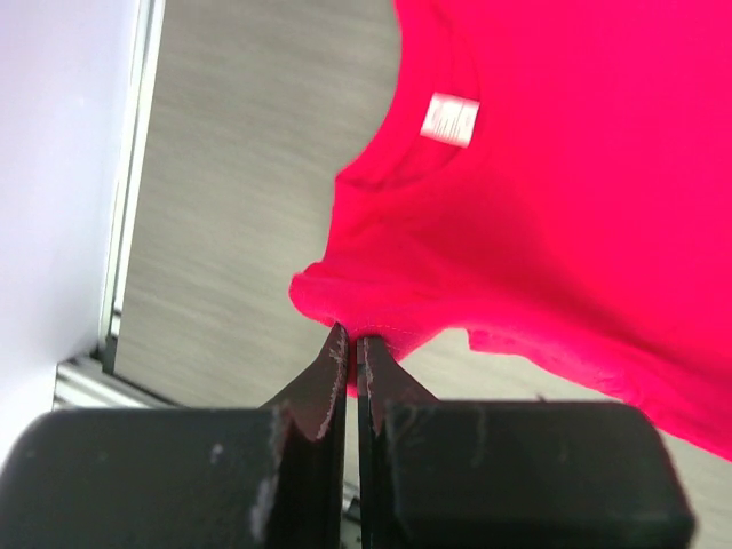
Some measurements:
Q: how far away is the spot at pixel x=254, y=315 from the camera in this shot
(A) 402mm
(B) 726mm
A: A
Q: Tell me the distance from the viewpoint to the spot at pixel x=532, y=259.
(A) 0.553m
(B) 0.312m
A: B
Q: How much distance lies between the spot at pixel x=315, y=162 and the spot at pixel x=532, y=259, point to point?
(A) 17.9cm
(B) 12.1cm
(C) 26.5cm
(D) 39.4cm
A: A
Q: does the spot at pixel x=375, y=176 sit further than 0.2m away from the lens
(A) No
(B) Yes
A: B
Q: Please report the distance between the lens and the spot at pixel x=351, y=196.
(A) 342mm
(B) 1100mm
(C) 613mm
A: A
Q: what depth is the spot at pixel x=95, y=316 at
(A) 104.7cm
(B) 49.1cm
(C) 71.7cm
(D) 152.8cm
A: B
